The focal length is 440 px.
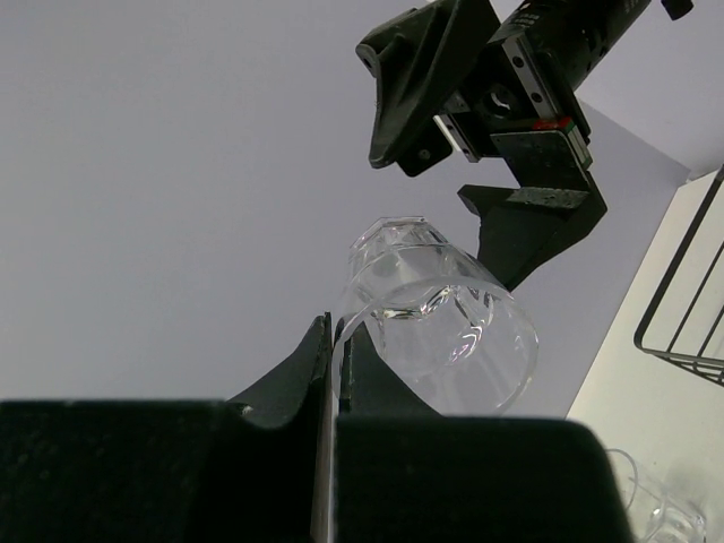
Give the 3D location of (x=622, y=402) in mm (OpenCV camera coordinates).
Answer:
(371, 180, 619)

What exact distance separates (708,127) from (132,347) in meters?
0.970

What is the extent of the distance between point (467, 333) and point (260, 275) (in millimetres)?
555

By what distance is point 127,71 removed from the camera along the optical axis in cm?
67.9

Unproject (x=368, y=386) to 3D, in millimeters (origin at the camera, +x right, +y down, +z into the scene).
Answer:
(2, 22, 87)

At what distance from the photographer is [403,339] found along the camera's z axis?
154 millimetres

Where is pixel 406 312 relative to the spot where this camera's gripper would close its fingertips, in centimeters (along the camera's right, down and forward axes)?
(2.2, -0.4, 0.4)

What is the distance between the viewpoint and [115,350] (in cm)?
63.2

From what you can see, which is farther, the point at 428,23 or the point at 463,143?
the point at 463,143

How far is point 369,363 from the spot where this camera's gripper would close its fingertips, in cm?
4.8

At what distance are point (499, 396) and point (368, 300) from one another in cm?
5.3

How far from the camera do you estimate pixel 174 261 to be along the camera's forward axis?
0.656 m

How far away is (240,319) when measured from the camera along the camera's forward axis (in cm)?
66.2

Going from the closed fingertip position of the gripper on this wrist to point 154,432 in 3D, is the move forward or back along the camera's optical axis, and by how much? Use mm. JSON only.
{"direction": "back", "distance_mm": 117}

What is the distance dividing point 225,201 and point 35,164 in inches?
10.92

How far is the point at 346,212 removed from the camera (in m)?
0.704

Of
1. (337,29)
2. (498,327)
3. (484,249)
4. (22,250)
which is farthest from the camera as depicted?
(337,29)

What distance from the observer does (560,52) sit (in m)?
0.225

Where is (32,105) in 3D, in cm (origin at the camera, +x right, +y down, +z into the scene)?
(-48.9, -25.1, 65.2)

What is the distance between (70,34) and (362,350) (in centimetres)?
81.6

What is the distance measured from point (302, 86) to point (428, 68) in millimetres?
583

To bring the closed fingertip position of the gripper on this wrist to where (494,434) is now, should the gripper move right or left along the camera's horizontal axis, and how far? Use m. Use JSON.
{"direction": "right", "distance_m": 0.016}

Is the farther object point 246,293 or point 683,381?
point 246,293

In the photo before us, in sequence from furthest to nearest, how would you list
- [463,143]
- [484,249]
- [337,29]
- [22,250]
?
[337,29]
[22,250]
[463,143]
[484,249]

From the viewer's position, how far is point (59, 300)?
626 millimetres

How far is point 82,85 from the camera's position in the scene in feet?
2.185

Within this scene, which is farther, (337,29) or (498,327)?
(337,29)
